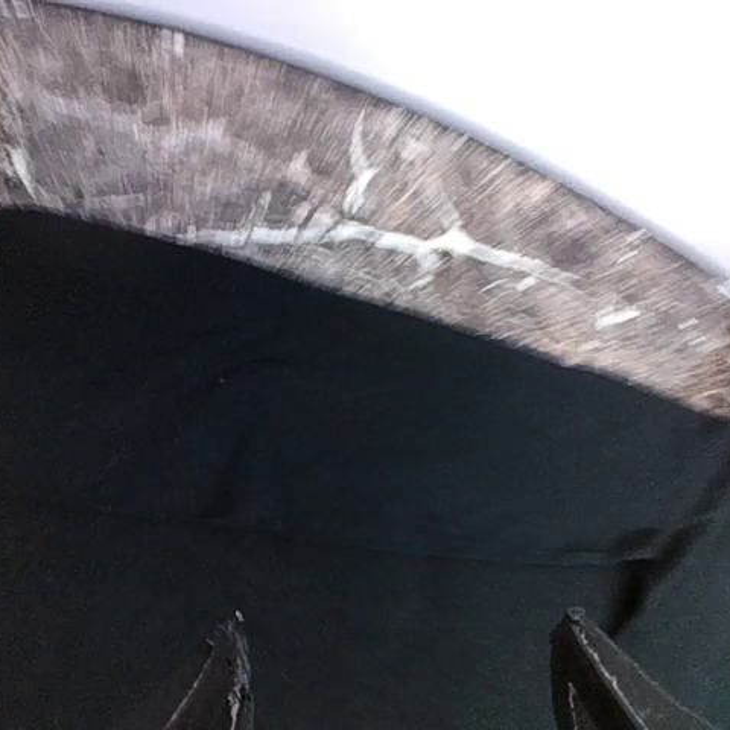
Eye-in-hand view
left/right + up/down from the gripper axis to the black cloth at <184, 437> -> Left: 9.5 centimetres / down: 3.1 centimetres.
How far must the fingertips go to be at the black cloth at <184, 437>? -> 16.0 centimetres.
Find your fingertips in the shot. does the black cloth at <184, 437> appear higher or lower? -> Higher.
